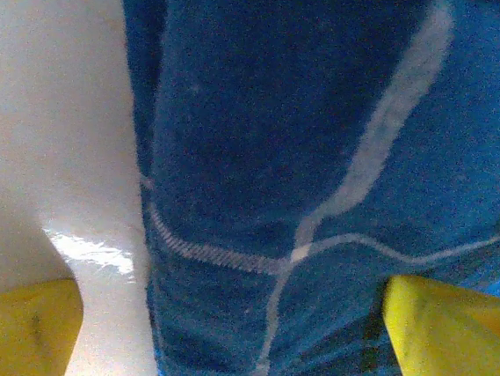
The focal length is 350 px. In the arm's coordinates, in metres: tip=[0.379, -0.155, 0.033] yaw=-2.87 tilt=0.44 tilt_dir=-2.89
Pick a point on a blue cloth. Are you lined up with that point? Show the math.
Blue cloth: pixel (319, 112)
Where the gripper would land: (231, 293)
Offset right in the picture ≈ 0.014 m
Offset up in the picture ≈ 0.051 m
Picture right, in the arm's axes = (cos(yaw), sin(yaw)) = (cos(-2.87), sin(-2.87)) = (-0.963, -0.268)
Picture up, in the arm's axes = (-sin(yaw), cos(yaw)) = (0.268, -0.963)
Move = offset right * picture right + offset up * picture up = 0.014 * (-0.963, -0.268) + 0.051 * (0.268, -0.963) = (0.000, -0.053) m
Goal = tip + move = (0.379, -0.155) + (0.000, -0.053) = (0.379, -0.208) m
Length of the move = sqrt(0.000^2 + (-0.053)^2) = 0.053 m
Lined up (within 0.02 m)? 0.053 >= 0.02, so no
